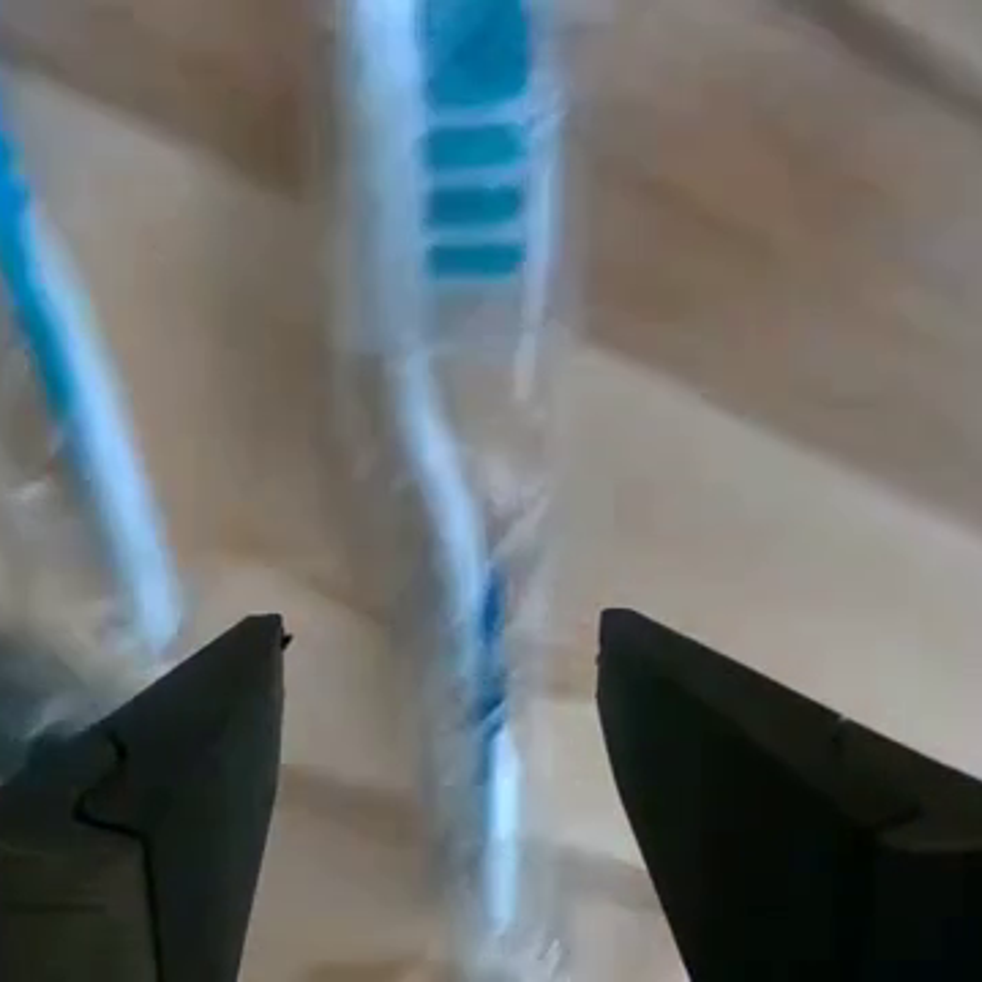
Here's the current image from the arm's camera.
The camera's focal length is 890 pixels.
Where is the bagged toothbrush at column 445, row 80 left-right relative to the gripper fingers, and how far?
Left: 0.3 cm
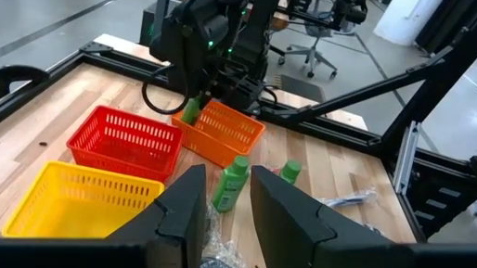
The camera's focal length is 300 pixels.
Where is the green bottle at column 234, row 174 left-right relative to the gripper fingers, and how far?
Right: 3.5 cm
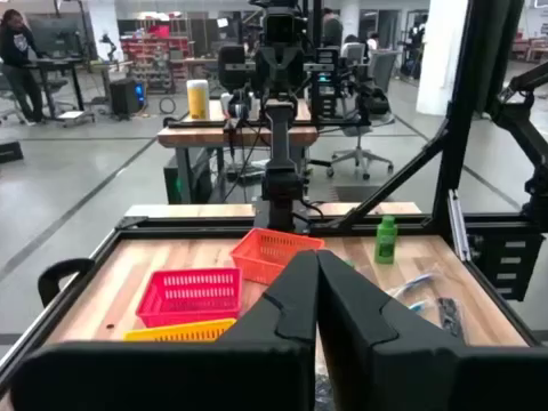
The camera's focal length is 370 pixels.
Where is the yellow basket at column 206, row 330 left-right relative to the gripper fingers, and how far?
Left: 11.5 cm
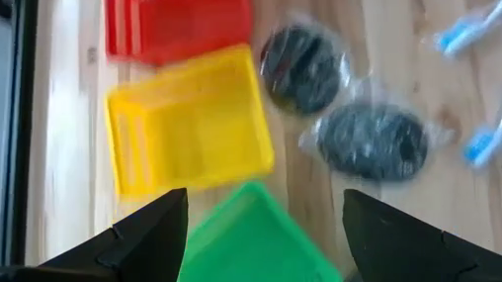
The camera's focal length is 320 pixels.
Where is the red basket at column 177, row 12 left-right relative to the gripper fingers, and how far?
Left: 8.2 cm
